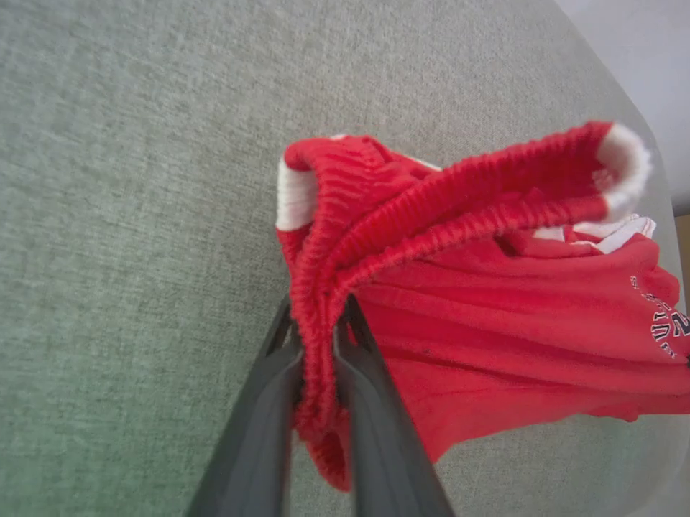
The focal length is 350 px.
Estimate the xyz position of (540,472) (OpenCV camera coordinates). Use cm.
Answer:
(11.6, 12.7, 20.3)

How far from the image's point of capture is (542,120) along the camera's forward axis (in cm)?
23.1

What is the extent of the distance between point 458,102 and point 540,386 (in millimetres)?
147

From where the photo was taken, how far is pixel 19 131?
0.082 meters

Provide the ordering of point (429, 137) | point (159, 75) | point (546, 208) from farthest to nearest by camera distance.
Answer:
1. point (429, 137)
2. point (159, 75)
3. point (546, 208)

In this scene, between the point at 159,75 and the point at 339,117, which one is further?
the point at 339,117

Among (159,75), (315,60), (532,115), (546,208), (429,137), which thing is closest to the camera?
(546,208)

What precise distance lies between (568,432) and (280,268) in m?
0.224

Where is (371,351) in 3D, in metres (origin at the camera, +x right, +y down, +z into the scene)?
(0.006, 0.022, 0.082)

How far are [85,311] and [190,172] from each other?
0.048 metres

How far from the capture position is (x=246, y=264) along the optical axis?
112 millimetres

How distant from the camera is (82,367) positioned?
8.7cm

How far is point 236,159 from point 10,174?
0.057m

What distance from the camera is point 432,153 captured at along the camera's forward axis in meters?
0.164

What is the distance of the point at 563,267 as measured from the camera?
17.8 cm

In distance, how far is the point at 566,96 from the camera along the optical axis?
0.265m

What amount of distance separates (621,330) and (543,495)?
4.30 inches

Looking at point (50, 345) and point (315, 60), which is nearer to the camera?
point (50, 345)

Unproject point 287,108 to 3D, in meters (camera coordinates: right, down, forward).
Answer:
(-0.020, -0.052, 0.124)

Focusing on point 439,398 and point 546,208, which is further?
point 439,398

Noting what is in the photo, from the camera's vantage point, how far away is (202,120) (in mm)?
106

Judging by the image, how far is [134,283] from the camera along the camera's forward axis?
0.309ft

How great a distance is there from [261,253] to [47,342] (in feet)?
0.201
